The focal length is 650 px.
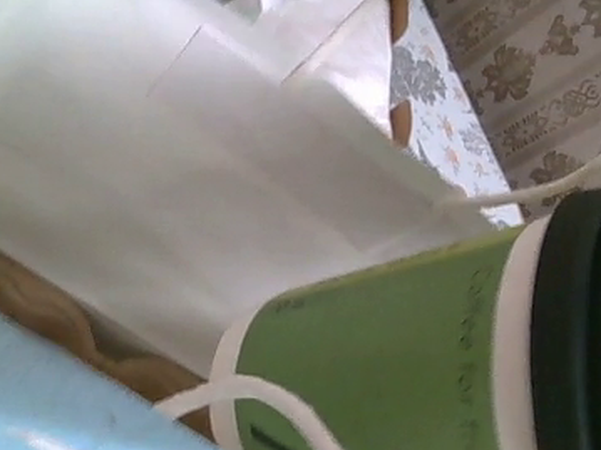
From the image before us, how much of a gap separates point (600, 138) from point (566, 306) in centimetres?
69.2

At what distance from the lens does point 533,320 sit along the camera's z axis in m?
0.11

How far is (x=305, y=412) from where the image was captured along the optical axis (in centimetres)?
15.0

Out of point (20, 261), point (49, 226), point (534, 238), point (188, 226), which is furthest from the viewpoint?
point (20, 261)

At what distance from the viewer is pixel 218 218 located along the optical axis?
27.2 centimetres

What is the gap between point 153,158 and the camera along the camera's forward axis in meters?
0.25

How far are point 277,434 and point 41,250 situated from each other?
215mm

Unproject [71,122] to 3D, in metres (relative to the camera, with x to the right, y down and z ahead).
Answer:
(-0.087, -0.038, 0.246)

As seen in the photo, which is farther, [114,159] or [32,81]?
[114,159]

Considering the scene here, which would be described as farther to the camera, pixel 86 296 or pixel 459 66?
pixel 459 66

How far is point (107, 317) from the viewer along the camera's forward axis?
1.190 feet

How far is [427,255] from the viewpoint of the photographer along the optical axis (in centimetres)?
15.6

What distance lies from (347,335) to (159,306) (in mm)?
210

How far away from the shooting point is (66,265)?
13.21 inches

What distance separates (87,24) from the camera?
0.657ft

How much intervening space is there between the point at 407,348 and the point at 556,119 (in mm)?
703

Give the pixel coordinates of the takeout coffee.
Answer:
[414, 382]

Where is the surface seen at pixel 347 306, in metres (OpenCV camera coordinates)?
(0.011, 0.020, 0.158)
